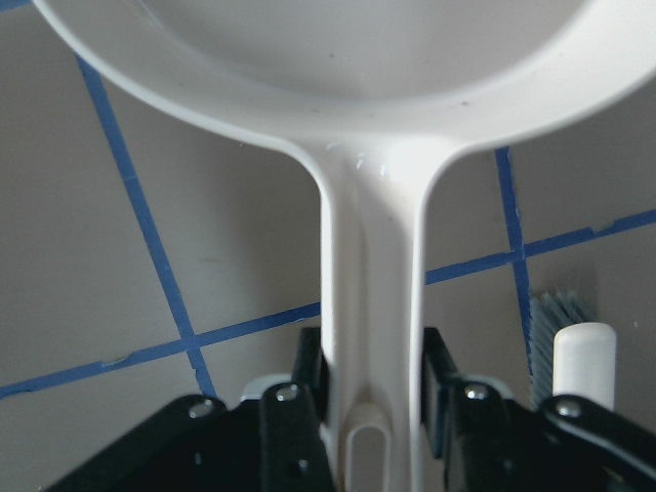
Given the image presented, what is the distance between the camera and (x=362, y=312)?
145mm

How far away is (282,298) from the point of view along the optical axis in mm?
318

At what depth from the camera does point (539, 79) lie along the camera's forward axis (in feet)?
0.603

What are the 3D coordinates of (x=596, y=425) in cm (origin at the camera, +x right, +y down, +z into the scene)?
(5.5, 3.8, 9.8)

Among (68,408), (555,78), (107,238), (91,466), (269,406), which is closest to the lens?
(91,466)

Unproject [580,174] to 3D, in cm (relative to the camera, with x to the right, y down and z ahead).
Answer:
(16.6, -4.7, 31.6)

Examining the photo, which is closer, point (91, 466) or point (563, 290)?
point (91, 466)

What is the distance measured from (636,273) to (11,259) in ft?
1.370

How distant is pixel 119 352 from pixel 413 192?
0.836 feet

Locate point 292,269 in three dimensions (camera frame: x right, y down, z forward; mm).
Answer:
(-26, 16, 314)

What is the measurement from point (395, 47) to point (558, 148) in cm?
17.2

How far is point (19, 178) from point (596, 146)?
1.204ft

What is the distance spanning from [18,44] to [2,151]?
0.207ft

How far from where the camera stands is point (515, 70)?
19.3 centimetres

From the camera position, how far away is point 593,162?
31.5 cm

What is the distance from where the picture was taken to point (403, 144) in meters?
0.153

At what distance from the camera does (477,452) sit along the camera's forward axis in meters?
0.092

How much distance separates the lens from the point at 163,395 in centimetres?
32.6

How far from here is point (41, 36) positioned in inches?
10.77

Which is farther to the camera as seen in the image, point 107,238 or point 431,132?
point 107,238

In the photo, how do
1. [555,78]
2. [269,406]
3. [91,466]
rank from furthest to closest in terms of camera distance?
[555,78]
[269,406]
[91,466]

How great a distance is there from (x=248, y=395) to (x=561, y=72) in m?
0.161

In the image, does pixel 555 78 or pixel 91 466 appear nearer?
pixel 91 466
